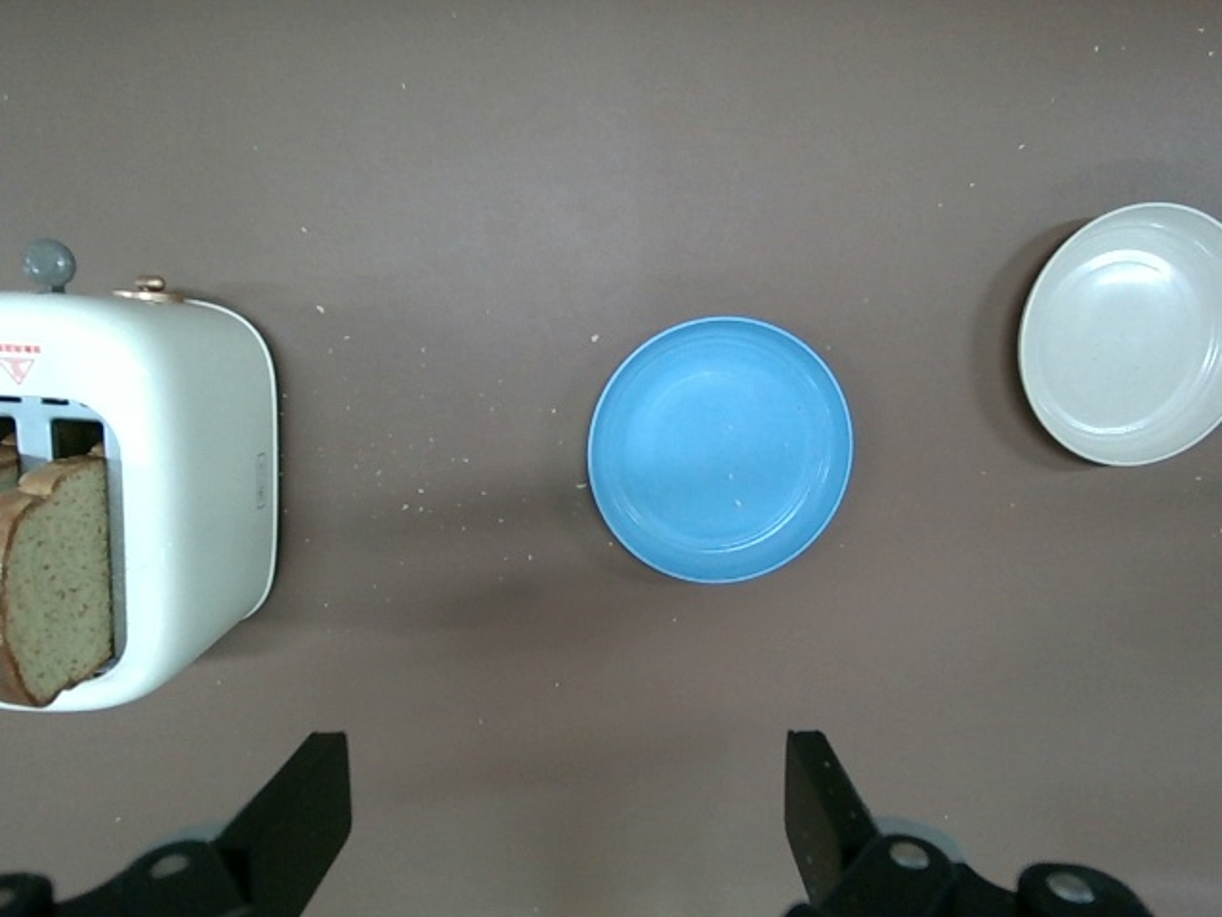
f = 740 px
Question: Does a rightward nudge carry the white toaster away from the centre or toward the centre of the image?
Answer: Toward the centre

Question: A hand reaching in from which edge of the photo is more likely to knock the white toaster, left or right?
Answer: Left

